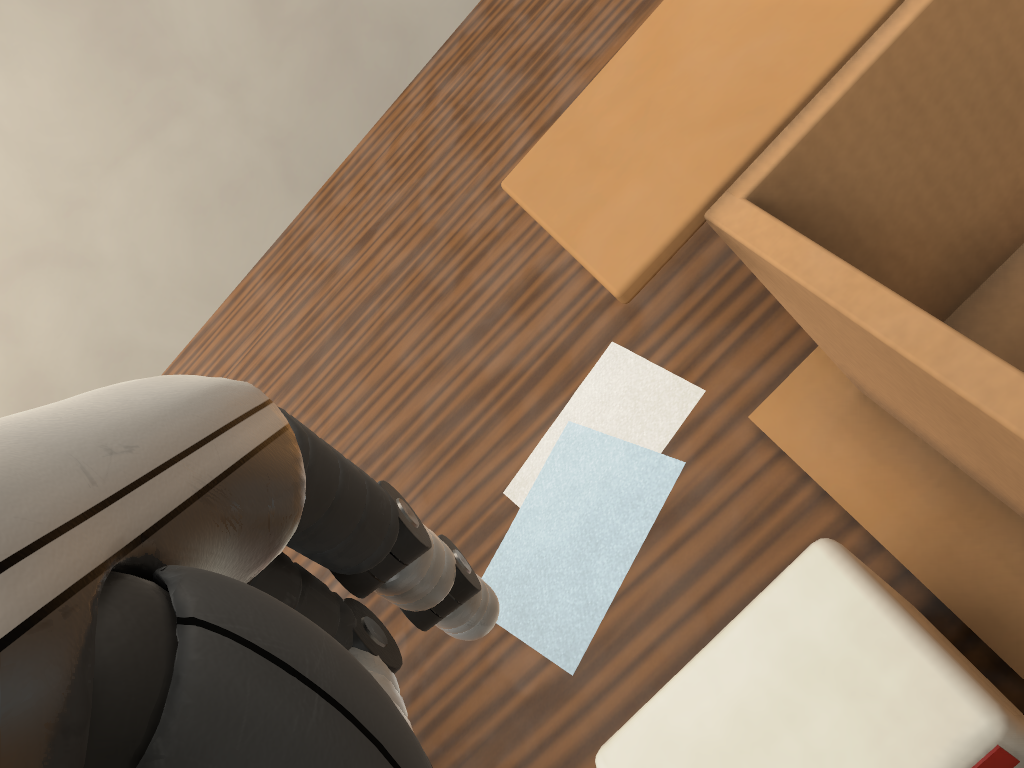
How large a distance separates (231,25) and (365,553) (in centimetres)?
198.5

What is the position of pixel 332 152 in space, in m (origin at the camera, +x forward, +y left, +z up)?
(2.122, 0.403, 0.520)

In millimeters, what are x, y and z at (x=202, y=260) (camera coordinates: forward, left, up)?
(2139, 700, 279)

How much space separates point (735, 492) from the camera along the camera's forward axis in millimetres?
528

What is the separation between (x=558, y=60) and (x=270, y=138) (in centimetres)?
129.6

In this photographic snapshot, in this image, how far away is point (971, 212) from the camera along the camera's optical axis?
441 mm

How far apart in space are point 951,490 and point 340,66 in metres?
1.85

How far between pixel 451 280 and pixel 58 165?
1437mm

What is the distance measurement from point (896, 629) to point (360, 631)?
24.4 centimetres

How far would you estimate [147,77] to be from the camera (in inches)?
75.12

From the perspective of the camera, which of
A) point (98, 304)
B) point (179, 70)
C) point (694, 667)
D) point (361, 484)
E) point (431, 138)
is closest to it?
point (361, 484)

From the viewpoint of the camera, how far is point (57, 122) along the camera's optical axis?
1.89 m

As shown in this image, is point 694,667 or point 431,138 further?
point 431,138

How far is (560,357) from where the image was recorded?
2.260 feet

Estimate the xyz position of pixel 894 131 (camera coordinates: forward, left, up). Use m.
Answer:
(0.401, -0.162, 0.107)

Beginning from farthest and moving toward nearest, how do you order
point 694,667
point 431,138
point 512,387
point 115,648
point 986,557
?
1. point 431,138
2. point 512,387
3. point 986,557
4. point 694,667
5. point 115,648

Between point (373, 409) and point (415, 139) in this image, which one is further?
point (415, 139)

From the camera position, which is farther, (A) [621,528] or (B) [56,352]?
(B) [56,352]

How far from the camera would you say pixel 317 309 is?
998 millimetres

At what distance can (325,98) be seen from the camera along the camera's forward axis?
205.6cm

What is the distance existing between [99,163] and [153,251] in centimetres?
21.9

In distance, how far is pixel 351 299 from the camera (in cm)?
95.7

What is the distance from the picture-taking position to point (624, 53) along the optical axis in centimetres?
49.8
